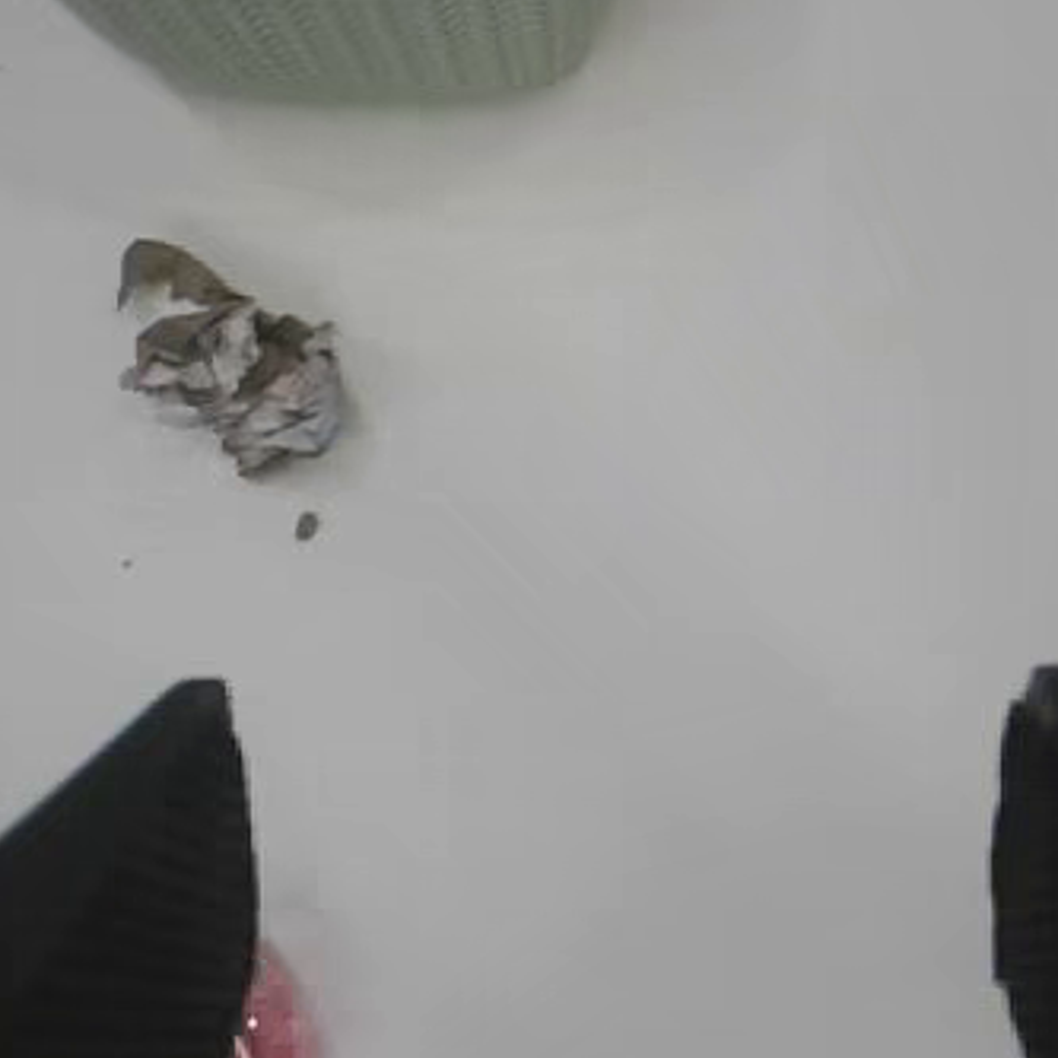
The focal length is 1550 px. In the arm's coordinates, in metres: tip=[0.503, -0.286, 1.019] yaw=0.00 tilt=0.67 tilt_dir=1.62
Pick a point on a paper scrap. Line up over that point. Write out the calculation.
Paper scrap: pixel (233, 370)
Spot straight below the gripper: (639, 755)
Offset right in the image ≈ -0.094 m
Offset up in the image ≈ 0.090 m
Image right, in the arm's axes = (cos(yaw), sin(yaw)) = (cos(0.00), sin(0.00)) = (1.000, 0.000)
Image up, in the arm's axes = (-sin(yaw), cos(yaw)) = (0.000, 1.000)
Move = offset right · image right + offset up · image up = -0.094 · (1.000, 0.000) + 0.090 · (0.000, 1.000) = (-0.094, 0.090) m
New position = tip + move = (0.503, -0.286) + (-0.094, 0.090) = (0.409, -0.196) m
Distance to move = √((-0.094)² + 0.090²) = 0.130 m
Lined up to begin with (within 0.02 m)? 0.130 ≥ 0.02, so no
